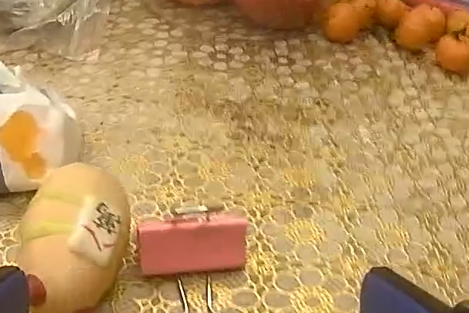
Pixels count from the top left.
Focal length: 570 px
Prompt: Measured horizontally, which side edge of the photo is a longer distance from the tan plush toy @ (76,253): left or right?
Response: right

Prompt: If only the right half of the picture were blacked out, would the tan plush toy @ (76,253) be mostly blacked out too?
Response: no

